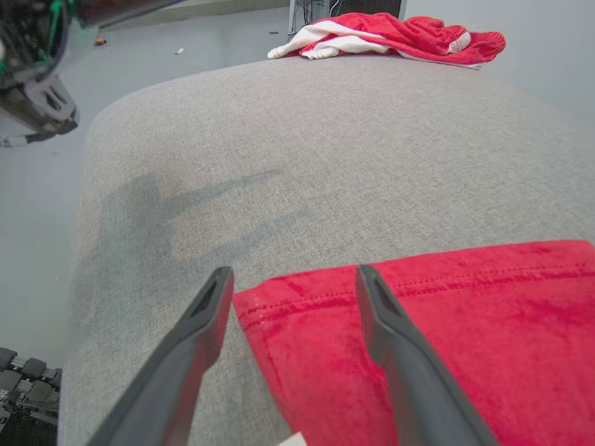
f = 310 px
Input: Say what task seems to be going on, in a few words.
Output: Handling or folding a red cloth
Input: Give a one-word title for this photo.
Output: Cloths
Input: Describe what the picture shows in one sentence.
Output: A dark two-fingered gripper is held over a red cloth on a grey surface, with a crumpled red and white cloth at the far edge and part of another mechanical device at the upper left.
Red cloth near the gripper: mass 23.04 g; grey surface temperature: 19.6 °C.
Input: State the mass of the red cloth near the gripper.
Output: 23.04 g
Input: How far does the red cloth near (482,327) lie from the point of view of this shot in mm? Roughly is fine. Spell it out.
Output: one hundred twenty-three millimetres
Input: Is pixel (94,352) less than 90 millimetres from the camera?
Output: nope
